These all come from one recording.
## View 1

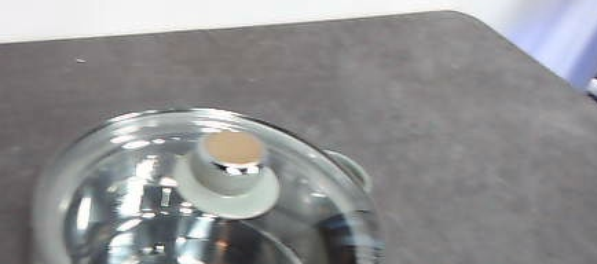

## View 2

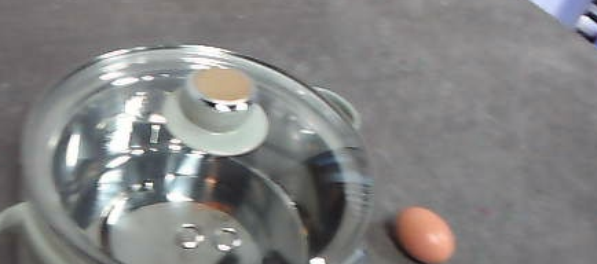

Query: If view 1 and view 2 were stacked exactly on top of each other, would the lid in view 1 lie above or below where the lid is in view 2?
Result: Below
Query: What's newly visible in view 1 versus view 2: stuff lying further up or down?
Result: Up
